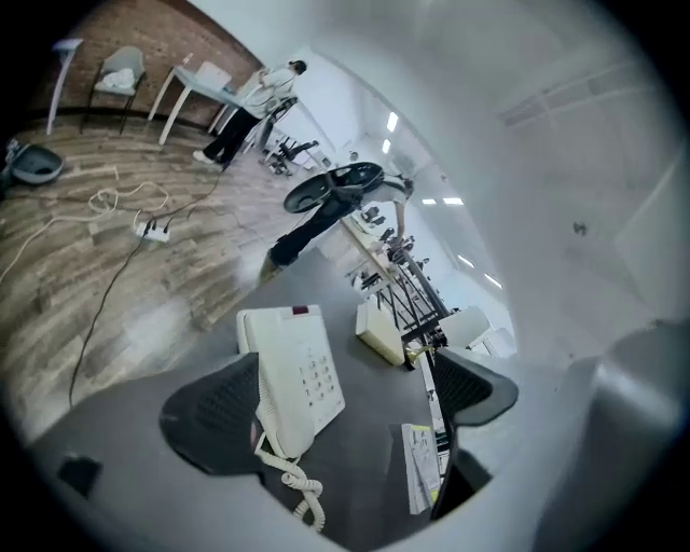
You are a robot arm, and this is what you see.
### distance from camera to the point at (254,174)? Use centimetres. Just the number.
233.6

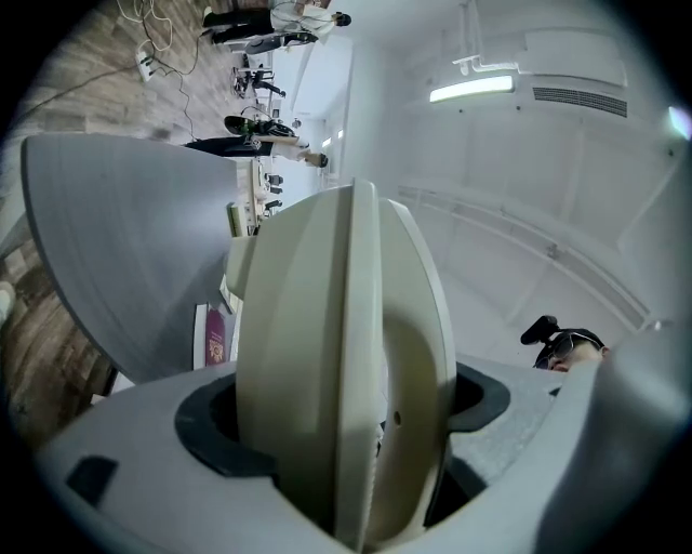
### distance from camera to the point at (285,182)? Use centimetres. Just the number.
648.4

